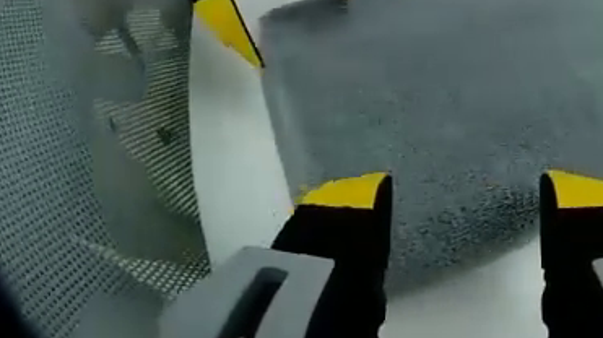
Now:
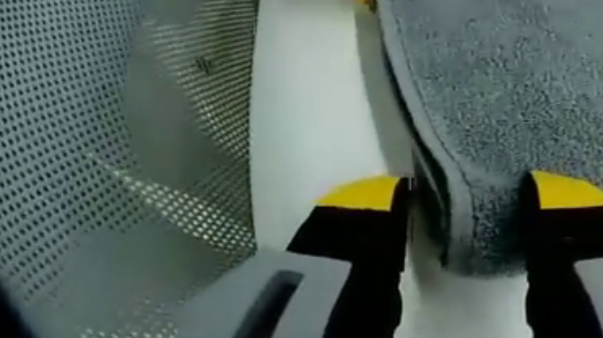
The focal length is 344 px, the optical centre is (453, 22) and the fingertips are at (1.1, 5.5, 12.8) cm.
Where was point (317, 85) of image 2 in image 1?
[241, 146]
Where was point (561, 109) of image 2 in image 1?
[456, 146]
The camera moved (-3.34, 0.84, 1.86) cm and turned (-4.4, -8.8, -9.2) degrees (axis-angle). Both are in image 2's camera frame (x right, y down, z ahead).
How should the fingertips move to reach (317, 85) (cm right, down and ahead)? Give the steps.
Match in image 1: (241, 146)
Lens distortion: too large to triangulate
Estimated depth ≈ 15.3 cm
Right of the camera ≈ -6.5 cm
Down from the camera ≈ 3.0 cm
Offset = (right, down, depth) - fingertips = (-6.5, 3.0, 15.3) - (1.1, 5.5, 12.8) = (-7.6, -2.5, 2.5) cm
If I closed now, would that point be between the fingertips? no
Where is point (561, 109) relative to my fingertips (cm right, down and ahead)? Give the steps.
Match in image 1: (456, 146)
Lens distortion: too large to triangulate
Estimated depth ≈ 13.4 cm
Right of the camera ≈ 4.5 cm
Down from the camera ≈ 3.6 cm
Offset = (right, down, depth) - fingertips = (4.5, 3.6, 13.4) - (1.1, 5.5, 12.8) = (3.4, -1.9, 0.6) cm
If I closed now, would that point be between the fingertips? no
